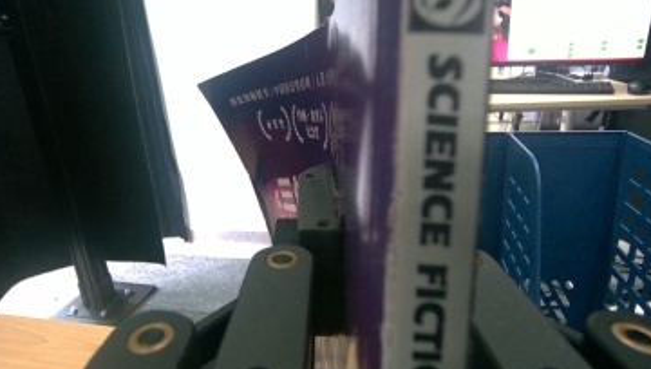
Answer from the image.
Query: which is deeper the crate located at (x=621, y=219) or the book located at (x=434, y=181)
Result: The crate.
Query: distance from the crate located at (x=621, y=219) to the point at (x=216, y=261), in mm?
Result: 1786 millimetres.
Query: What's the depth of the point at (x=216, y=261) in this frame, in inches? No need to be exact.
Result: 74 inches.
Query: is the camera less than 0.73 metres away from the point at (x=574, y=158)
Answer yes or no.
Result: Yes.
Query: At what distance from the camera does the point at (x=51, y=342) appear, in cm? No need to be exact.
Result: 51 centimetres.
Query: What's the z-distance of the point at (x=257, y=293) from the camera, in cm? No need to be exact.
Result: 6 centimetres.
